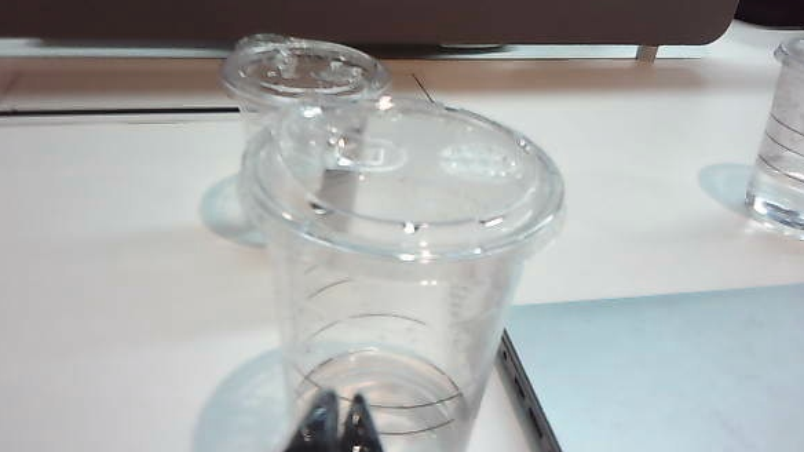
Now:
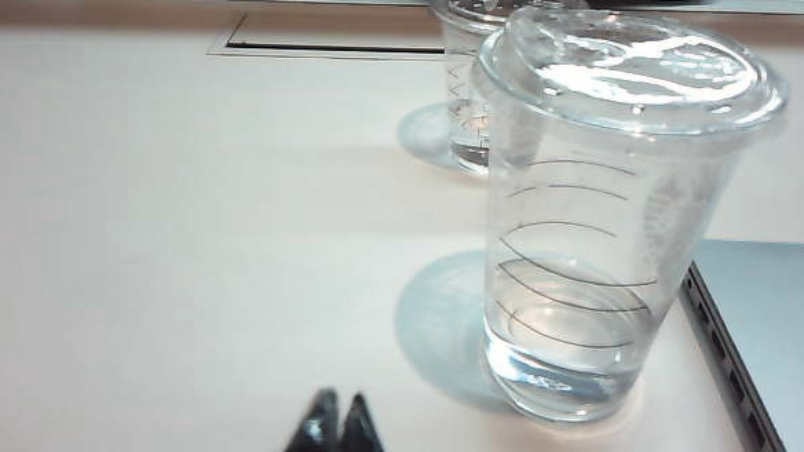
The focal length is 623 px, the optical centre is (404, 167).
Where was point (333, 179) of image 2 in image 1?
[120, 275]
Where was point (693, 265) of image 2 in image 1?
[505, 336]
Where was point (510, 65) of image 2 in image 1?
[278, 179]
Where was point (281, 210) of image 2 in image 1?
[50, 323]
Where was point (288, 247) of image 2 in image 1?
[57, 373]
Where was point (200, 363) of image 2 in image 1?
out of view
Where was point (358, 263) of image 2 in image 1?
[147, 382]
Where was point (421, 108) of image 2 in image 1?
[228, 176]
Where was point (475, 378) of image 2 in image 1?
out of view
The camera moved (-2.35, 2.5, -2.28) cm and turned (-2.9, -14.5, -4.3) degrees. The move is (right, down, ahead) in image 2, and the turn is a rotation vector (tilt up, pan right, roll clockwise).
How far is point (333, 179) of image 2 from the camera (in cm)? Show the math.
Same point in image 1: (120, 275)
Lens distortion: small
Without the rotation = (120, 275) rotated by (2.9, 14.5, 4.3) degrees = (290, 221)
Parallax in x = 290 - 333 = -43 px
Pixels from centre = 290 - 404 = -114 px
Depth = (focal length * move right - pixels from centre * move ahead) / parallax = (623 * (-2.35) - (-114) * (-2.28)) / (-43) = (-1464.05 - 259.92) / (-43) = -1723.97 / (-43) = 40.1 cm
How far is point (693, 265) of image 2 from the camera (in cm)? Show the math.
Same point in image 1: (505, 336)
Lens distortion: small
Without the rotation = (505, 336) rotated by (2.9, 14.5, 4.3) degrees = (662, 327)
Parallax in y = 327 - 265 = 62 px
Pixels from centre = 327 - 167 = 160 px
Depth = (focal length * move down - pixels from centre * move ahead) / parallax = (623 * 2.5 - 160 * (-2.28)) / 62 = (1557.5 - (-364.8)) / 62 = 1922.3 / 62 = 31.0 cm
